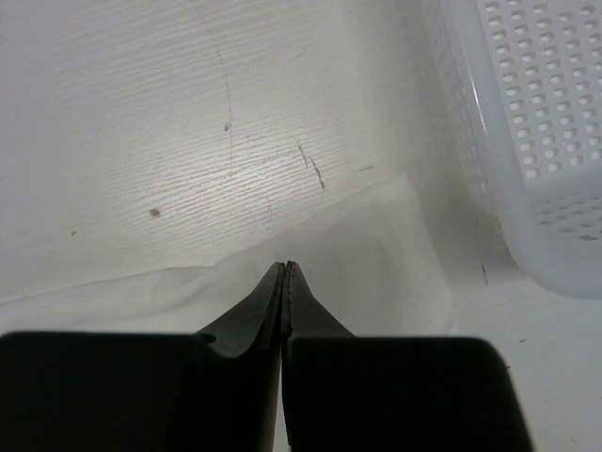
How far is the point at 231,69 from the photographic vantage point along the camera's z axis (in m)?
0.24

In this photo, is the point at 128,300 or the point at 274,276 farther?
the point at 128,300

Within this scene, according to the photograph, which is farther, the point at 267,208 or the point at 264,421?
the point at 267,208

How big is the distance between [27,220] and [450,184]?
28.2 centimetres

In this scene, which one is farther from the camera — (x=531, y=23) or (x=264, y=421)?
(x=531, y=23)

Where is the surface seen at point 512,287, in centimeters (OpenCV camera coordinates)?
(14.8, 3.9, 25.6)

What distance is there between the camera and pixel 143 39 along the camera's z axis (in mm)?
237

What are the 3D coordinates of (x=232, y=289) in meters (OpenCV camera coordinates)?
(-0.046, 0.039, 0.247)

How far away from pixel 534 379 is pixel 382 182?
0.18 meters

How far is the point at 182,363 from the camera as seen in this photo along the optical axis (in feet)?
0.11

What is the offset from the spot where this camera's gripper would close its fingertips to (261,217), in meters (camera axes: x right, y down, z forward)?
(-0.021, -0.026, 0.096)

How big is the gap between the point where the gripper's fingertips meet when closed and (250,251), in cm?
10.1

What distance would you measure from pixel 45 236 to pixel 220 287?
0.391 feet

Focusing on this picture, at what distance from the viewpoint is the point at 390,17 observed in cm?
24.3

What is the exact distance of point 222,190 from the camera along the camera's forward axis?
0.24 metres

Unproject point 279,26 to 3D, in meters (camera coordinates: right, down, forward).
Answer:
(-0.014, -0.135, 0.240)

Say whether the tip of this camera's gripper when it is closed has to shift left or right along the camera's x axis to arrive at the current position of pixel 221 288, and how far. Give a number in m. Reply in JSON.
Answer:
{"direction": "left", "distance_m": 0.047}

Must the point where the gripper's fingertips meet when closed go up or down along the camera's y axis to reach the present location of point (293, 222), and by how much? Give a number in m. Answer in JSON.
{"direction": "up", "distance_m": 0.023}

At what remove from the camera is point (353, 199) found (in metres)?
0.25

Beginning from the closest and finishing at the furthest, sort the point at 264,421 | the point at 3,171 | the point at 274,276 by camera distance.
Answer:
the point at 264,421
the point at 274,276
the point at 3,171

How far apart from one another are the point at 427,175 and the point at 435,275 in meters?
0.07

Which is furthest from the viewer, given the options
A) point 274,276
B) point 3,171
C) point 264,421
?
point 3,171

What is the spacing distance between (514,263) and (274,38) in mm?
224

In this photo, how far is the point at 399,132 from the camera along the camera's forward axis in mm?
247

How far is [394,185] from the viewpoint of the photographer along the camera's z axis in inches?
9.80

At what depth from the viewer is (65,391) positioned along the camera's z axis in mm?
31

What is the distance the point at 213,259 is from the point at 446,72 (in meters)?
0.19
